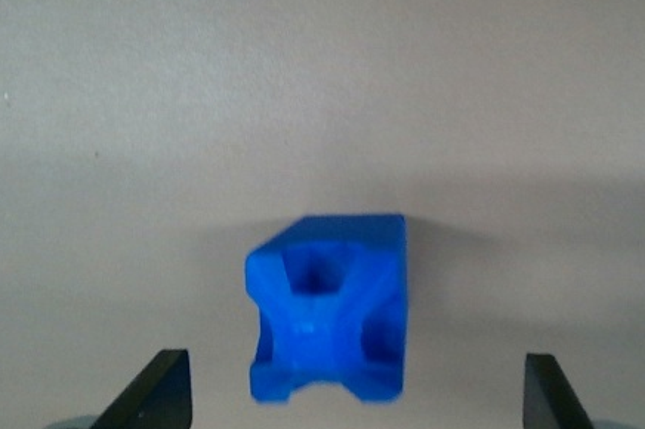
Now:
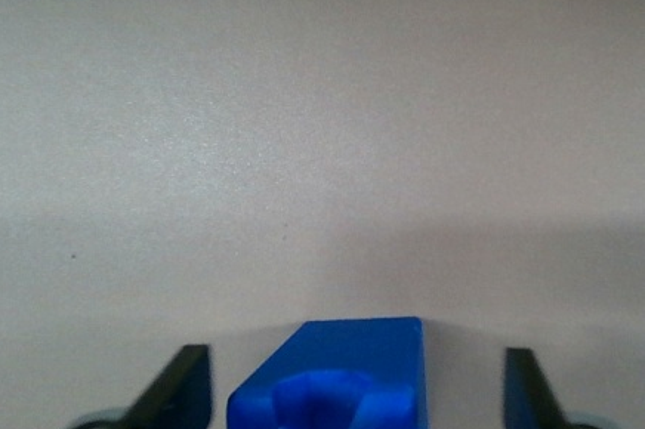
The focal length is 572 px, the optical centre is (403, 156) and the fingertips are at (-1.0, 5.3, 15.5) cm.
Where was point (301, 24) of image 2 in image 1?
out of view
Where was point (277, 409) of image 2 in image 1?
[286, 263]
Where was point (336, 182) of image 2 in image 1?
[333, 94]
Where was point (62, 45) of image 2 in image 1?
out of view
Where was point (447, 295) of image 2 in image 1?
[430, 197]
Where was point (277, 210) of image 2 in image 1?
[279, 118]
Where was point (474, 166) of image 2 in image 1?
[457, 84]
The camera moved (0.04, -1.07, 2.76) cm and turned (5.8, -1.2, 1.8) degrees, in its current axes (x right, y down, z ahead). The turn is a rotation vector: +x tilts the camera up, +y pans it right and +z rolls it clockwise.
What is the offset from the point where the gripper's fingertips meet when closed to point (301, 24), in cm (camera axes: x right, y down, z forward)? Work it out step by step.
In image 1: out of view, so can't triangulate
Estimated depth ~ 22.4 cm
Right of the camera = (x - centre x) * depth / focal length = (301 - 403) * 22.4 / 572 = -4.0 cm
Down from the camera = (y - centre y) * depth / focal length = (24 - 156) * 22.4 / 572 = -5.2 cm
From the fingertips = (right, down, depth) - fingertips = (-4.0, -5.2, 22.4) - (-1.0, 5.3, 15.5) = (-3.0, -10.5, 6.9) cm
Would the fingertips close on that exact spot? no
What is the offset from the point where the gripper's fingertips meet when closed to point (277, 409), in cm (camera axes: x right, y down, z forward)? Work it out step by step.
In image 1: (286, 263)
Lens distortion: small
Corrected for the turn = (286, 263) rotated by (-5.8, 1.2, -1.8) degrees = (300, 327)
Disparity in y = 327 - 409 = -82 px
Pixels from centre = 327 - 156 = 171 px
Depth = (focal length * move down - pixels from centre * move ahead) / disparity = (572 * (-1.07) - 171 * 2.76) / (-82) = (-612.04 - 471.96) / (-82) = -1084 / (-82) = 13.2 cm
Right of the camera = (x - centre x) * depth / focal length = (277 - 403) * 13.2 / 572 = -2.9 cm
Down from the camera = (y - centre y) * depth / focal length = (409 - 156) * 13.2 / 572 = 5.8 cm
From the fingertips = (right, down, depth) - fingertips = (-2.9, 5.8, 13.2) - (-1.0, 5.3, 15.5) = (-1.9, 0.5, -2.3) cm
Would the fingertips close on that exact spot? yes
